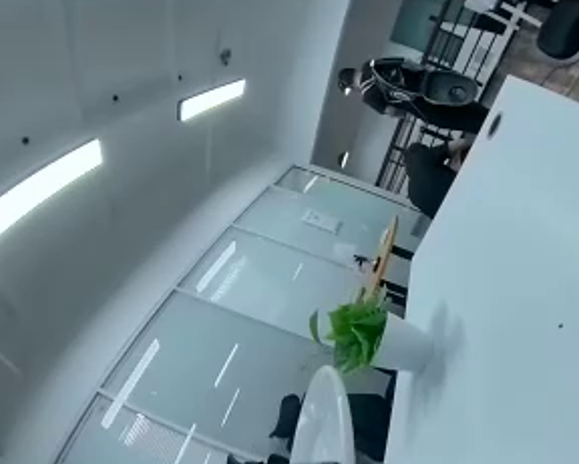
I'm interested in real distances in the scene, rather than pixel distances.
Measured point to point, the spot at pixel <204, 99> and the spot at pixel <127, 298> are 2.08 meters apart.
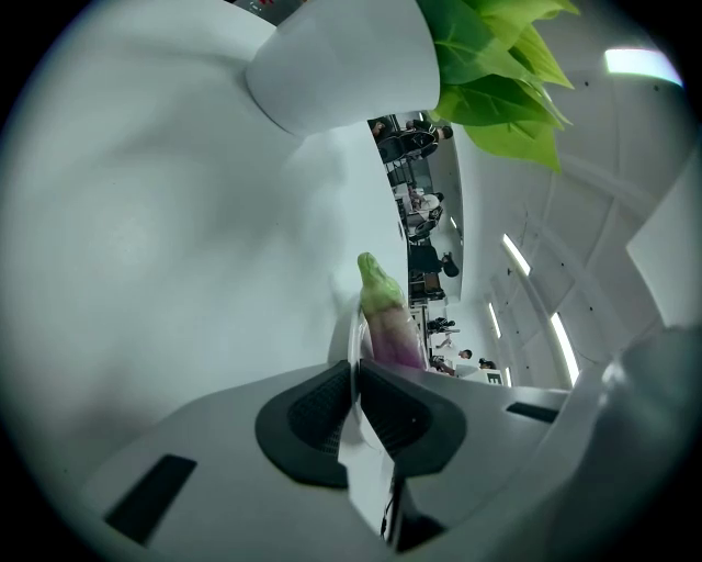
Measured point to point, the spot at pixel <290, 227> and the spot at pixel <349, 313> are 0.09 meters apart.
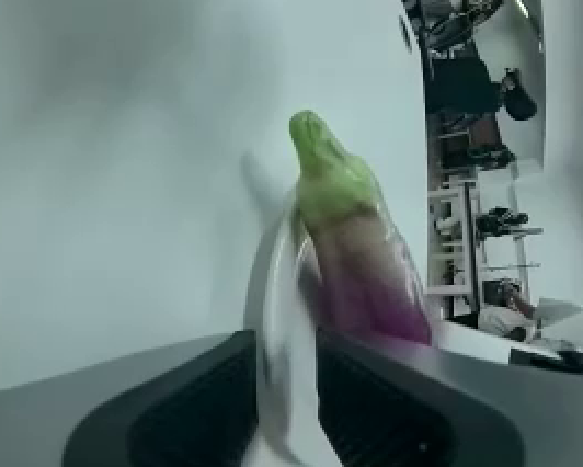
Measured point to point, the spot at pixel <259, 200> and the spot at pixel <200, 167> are 0.03 meters apart.
